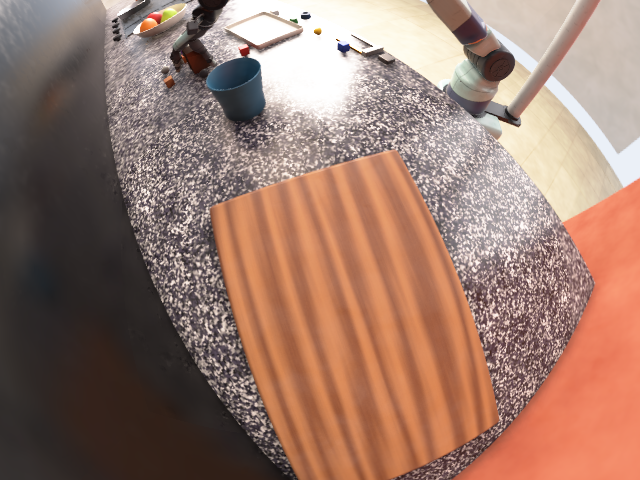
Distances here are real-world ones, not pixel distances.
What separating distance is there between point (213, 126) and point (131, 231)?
27.1 centimetres

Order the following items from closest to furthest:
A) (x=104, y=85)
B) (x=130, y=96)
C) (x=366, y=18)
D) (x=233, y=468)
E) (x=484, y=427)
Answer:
(x=233, y=468), (x=484, y=427), (x=130, y=96), (x=104, y=85), (x=366, y=18)

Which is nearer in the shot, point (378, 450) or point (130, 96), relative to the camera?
point (378, 450)

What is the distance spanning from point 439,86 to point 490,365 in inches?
31.39

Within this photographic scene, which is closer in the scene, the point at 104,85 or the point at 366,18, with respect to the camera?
the point at 104,85

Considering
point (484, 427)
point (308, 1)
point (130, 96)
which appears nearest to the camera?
point (484, 427)

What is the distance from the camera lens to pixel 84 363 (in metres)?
0.140

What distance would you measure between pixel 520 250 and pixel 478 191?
14.1cm

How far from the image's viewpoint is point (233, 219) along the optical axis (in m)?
0.379

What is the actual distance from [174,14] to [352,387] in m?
1.402

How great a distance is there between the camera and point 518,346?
1.060 feet

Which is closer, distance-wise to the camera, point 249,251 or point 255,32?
point 249,251

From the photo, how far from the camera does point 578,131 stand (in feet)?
5.409

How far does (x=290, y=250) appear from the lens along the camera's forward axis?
36.3 centimetres

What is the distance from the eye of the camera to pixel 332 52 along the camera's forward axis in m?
0.532

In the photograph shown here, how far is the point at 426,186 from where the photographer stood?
41.1 cm

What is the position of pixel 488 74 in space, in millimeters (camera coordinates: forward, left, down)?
(466, -448, -440)

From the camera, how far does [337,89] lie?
48.4cm

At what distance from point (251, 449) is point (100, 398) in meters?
0.239

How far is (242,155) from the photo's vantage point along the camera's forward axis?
437mm

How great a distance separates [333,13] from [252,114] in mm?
2937

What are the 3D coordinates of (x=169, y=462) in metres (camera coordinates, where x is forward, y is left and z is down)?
(0.144, 0.145, 0.214)

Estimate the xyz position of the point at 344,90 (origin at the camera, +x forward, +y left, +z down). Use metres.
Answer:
(0.483, -0.053, -0.325)
